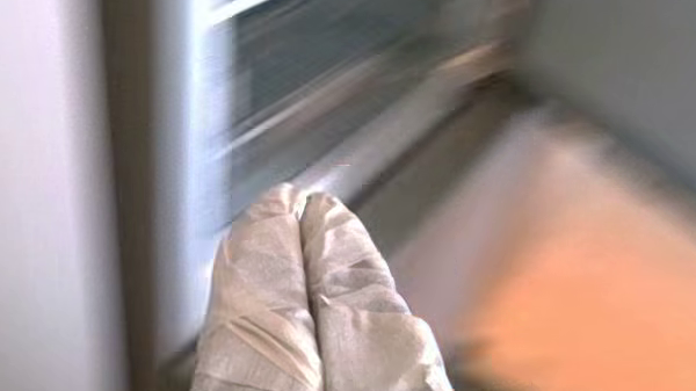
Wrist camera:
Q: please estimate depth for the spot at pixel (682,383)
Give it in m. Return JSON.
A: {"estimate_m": 1.620}
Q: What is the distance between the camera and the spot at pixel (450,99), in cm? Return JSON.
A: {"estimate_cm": 81.1}
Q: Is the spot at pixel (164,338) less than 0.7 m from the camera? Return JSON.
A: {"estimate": true}
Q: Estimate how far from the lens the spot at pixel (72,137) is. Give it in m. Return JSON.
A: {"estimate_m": 0.361}
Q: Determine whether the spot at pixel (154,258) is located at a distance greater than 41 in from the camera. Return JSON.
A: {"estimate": false}
